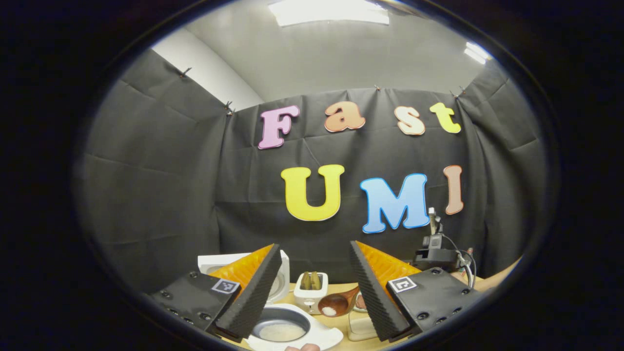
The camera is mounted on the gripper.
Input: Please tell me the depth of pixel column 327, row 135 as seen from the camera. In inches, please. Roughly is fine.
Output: 24
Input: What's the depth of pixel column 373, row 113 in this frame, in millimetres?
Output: 592
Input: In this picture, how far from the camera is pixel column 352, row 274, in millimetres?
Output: 511
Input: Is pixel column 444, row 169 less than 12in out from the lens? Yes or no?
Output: No
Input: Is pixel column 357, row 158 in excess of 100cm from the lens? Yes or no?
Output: No
